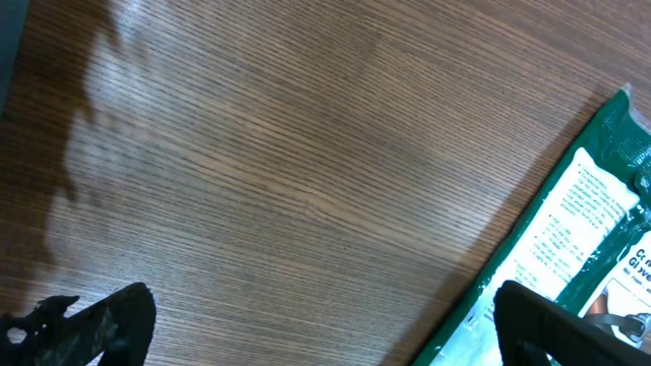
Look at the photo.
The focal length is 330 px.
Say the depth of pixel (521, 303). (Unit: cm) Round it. 8 centimetres
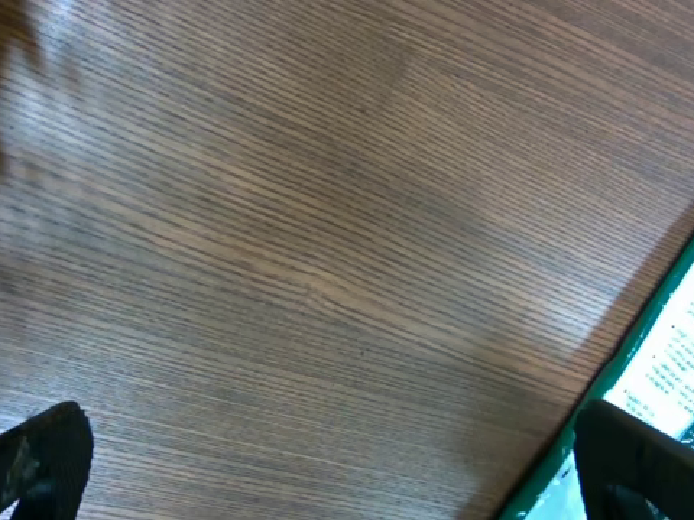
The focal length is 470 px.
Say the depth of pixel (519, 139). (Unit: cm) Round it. 18 centimetres
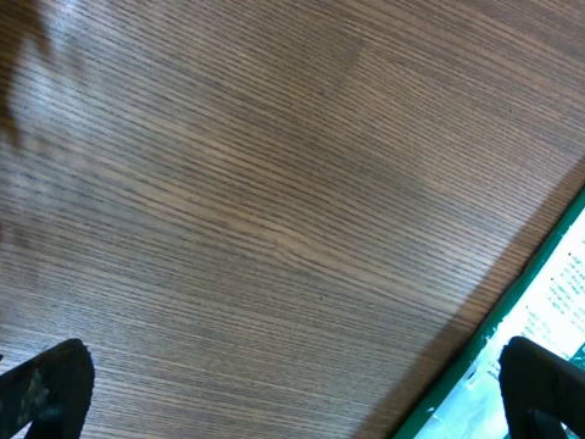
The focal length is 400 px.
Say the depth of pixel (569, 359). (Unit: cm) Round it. 20 centimetres
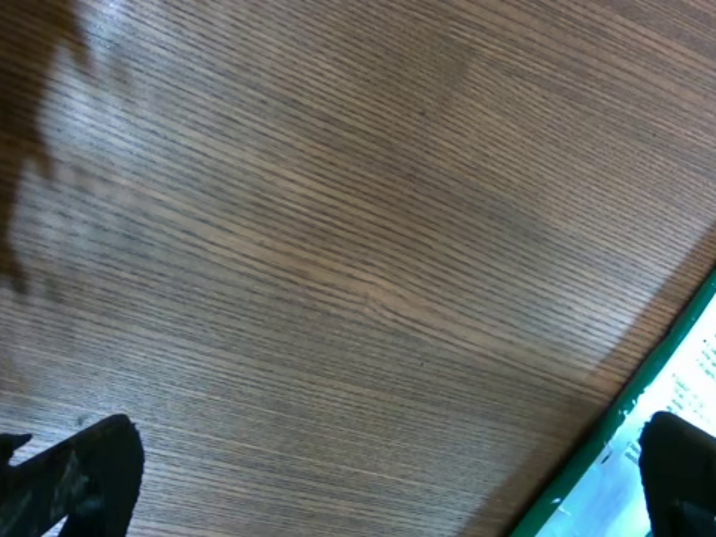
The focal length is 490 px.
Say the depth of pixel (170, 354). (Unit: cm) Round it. 17 centimetres
